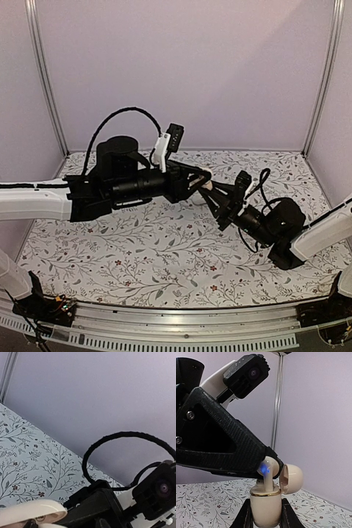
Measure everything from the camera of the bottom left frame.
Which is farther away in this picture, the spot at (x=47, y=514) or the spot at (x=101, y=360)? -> Seen from the camera, of the spot at (x=47, y=514) and the spot at (x=101, y=360) the further one is the spot at (x=101, y=360).
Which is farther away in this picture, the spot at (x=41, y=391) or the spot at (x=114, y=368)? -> Seen from the camera, of the spot at (x=41, y=391) and the spot at (x=114, y=368) the further one is the spot at (x=41, y=391).
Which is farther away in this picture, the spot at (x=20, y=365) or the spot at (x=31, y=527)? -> Seen from the camera, of the spot at (x=20, y=365) and the spot at (x=31, y=527) the further one is the spot at (x=20, y=365).
